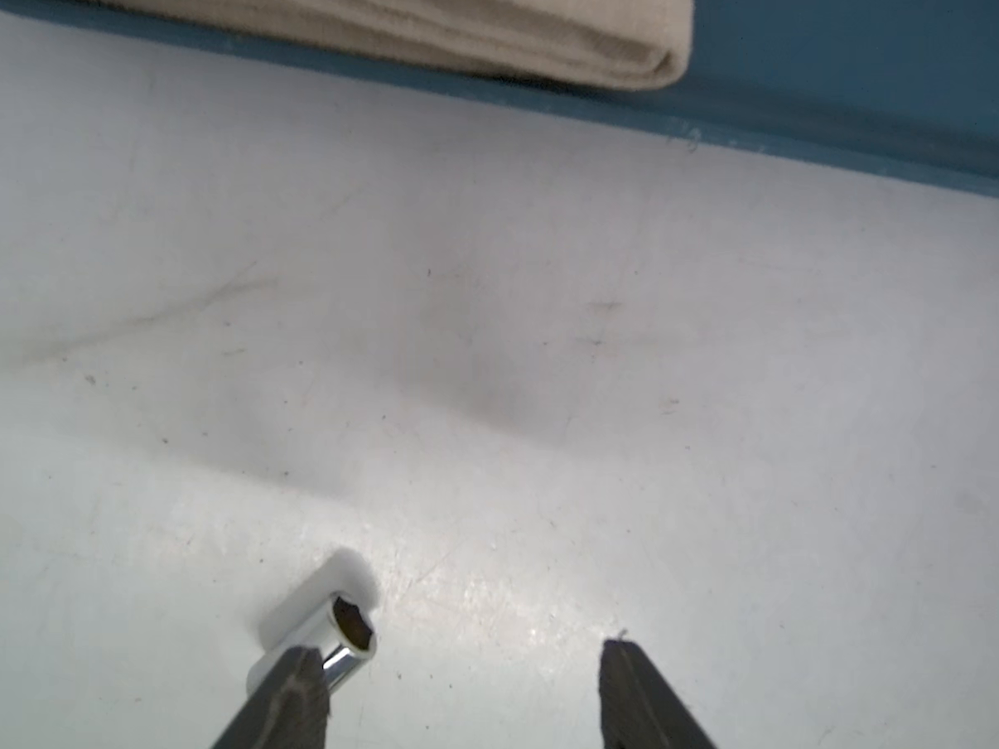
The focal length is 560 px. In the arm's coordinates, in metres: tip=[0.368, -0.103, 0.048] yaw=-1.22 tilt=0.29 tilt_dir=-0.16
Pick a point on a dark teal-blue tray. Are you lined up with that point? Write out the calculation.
Dark teal-blue tray: pixel (919, 39)
Spot straight below the gripper: (419, 550)
Offset right in the picture: about 0.101 m
Offset up in the picture: about 0.102 m
Picture right, in the arm's axes = (cos(yaw), sin(yaw)) = (cos(-1.22), sin(-1.22)) = (0.344, -0.939)
Picture up, in the arm's axes = (-sin(yaw), cos(yaw)) = (0.939, 0.344)
Move = offset right * picture right + offset up * picture up = 0.101 * (0.344, -0.939) + 0.102 * (0.939, 0.344) = (0.131, -0.060) m
Target = tip + move = (0.368, -0.103) + (0.131, -0.060) = (0.499, -0.163) m
Length of the move = sqrt(0.131^2 + (-0.060)^2) = 0.144 m
Lined up (within 0.02 m)? 0.144 >= 0.02, so no
